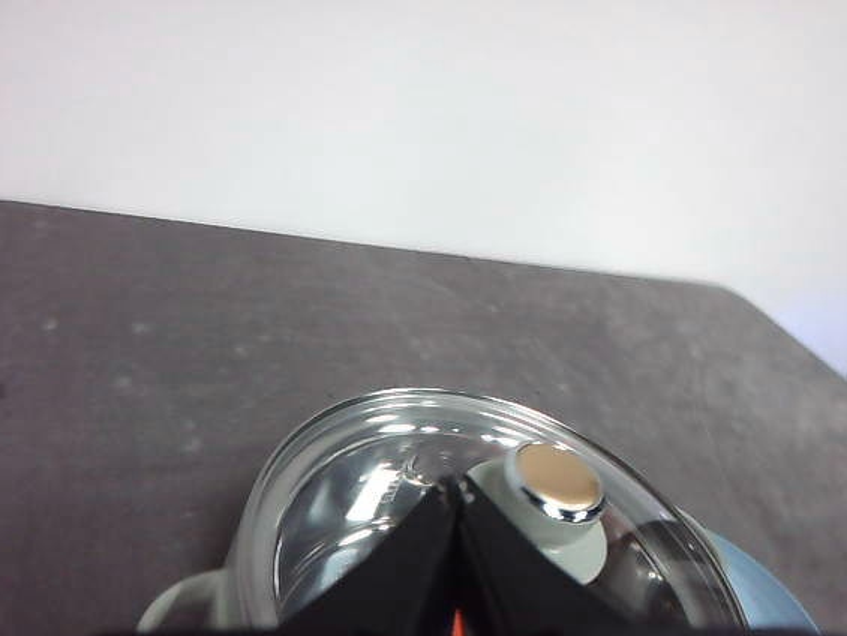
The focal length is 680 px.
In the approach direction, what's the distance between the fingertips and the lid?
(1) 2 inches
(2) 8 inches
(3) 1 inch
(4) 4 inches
2
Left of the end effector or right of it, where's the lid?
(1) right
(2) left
2
